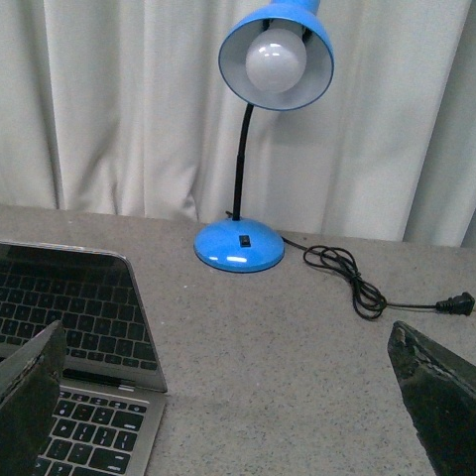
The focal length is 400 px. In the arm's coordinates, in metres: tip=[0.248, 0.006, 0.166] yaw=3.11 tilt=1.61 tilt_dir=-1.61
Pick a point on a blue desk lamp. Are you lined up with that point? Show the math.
Blue desk lamp: pixel (276, 59)
Spot straight below the gripper: below the image
Gap right in the image ≈ 0.080 m
Gap up in the image ≈ 0.345 m
Image right, in the arm's axes = (cos(yaw), sin(yaw)) = (cos(3.11), sin(3.11)) = (-1.000, 0.032)
Image up, in the arm's axes = (-sin(yaw), cos(yaw)) = (-0.032, -1.000)
Move = gap right × image right + gap up × image up = 0.080 × (-1.000, 0.032) + 0.345 × (-0.032, -1.000) = (-0.091, -0.342) m
Target = tip + move = (0.248, 0.006) + (-0.091, -0.342) = (0.157, -0.336) m
Length of the move = √((-0.091)² + (-0.342)²) = 0.354 m
Lined up (within 0.02 m)? 0.354 ≥ 0.02, so no
